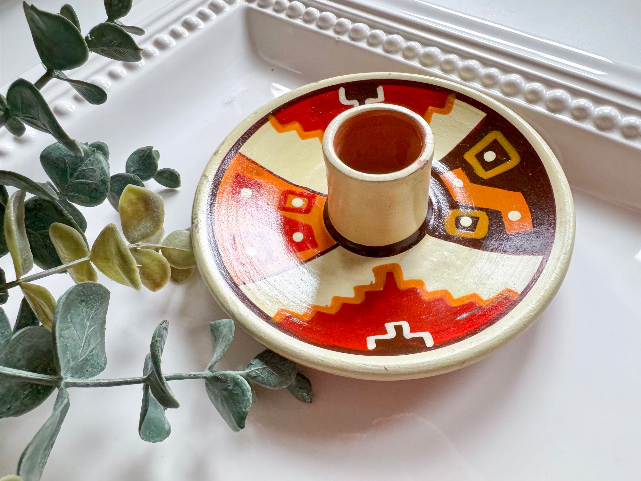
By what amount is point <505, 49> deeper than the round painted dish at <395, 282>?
0.046m

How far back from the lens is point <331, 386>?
0.239m

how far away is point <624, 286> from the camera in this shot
0.252m

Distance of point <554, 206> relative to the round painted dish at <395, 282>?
0.053m

